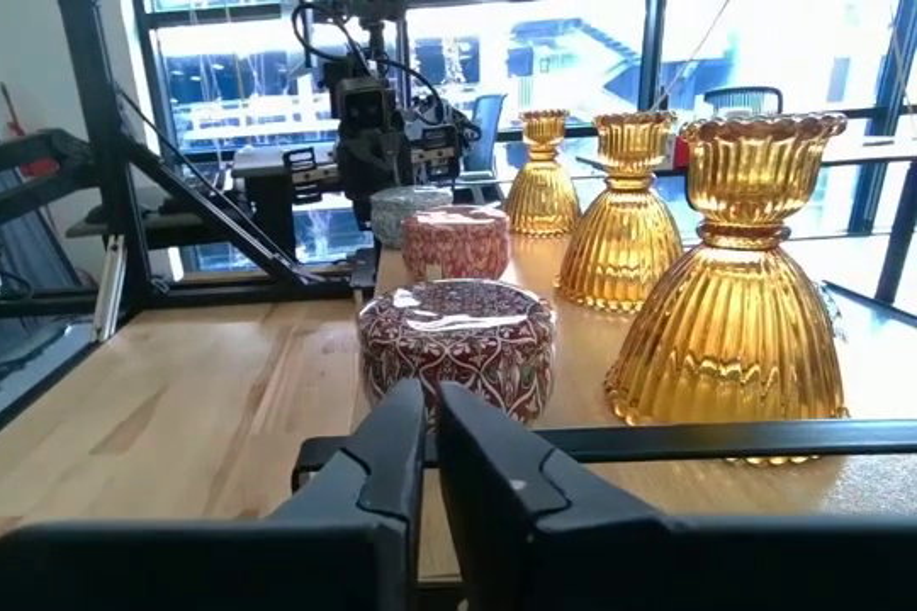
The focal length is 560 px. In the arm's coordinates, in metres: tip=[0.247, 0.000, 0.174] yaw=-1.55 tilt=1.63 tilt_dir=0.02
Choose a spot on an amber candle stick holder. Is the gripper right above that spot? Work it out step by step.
Amber candle stick holder: pixel (624, 248)
Where the gripper would land: (445, 576)
Gap right in the image ≈ 0.106 m
Gap up in the image ≈ 0.173 m
Image right, in the arm's axes = (cos(yaw), sin(yaw)) = (cos(-1.55), sin(-1.55)) = (0.021, -1.000)
Image up, in the arm's axes = (-sin(yaw), cos(yaw)) = (1.000, 0.021)
Move = gap right × image right + gap up × image up = 0.106 × (0.021, -1.000) + 0.173 × (1.000, 0.021) = (0.175, -0.102) m
New position = tip + move = (0.247, 0.000) + (0.175, -0.102) = (0.422, -0.102) m
Length of the move = √(0.175² + (-0.102)²) = 0.203 m
Lined up (within 0.02 m)? 0.203 ≥ 0.02, so no
